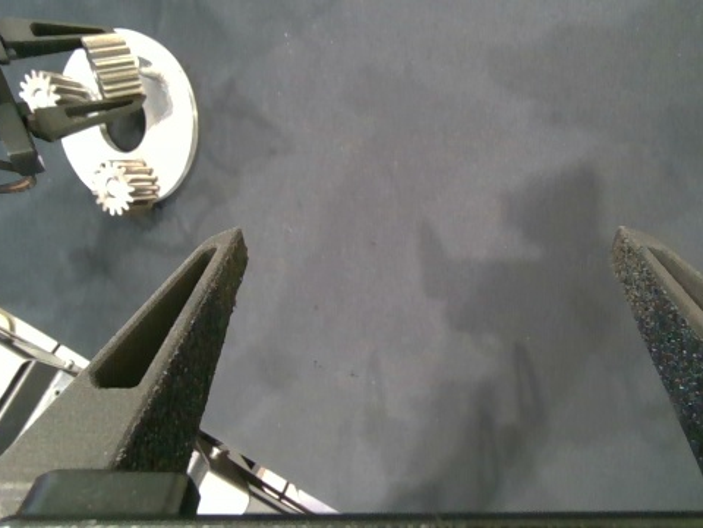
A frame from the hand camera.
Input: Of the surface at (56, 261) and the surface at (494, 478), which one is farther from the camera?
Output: the surface at (56, 261)
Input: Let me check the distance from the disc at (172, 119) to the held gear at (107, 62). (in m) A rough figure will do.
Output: 0.06 m
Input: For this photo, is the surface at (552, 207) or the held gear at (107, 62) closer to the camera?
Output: the surface at (552, 207)
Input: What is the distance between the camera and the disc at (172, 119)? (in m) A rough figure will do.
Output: 0.38 m
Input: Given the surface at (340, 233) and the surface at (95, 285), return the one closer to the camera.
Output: the surface at (340, 233)
